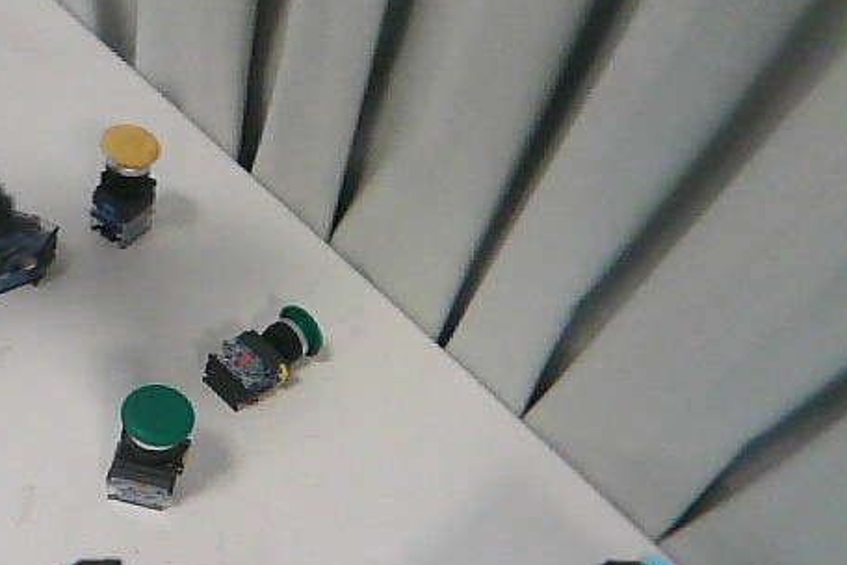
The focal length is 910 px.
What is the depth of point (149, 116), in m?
0.731
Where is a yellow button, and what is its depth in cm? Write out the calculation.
Location: (130, 147)
Opposite edges: (103, 146), (160, 146)
Size in pixels = 160 - 103 = 57 px
True size ≈ 3.6 cm
Distance = focal length · true size / size in pixels = 910 · 3.6 / 57 = 57.5 cm
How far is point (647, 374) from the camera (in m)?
0.553
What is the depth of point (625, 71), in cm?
45.7
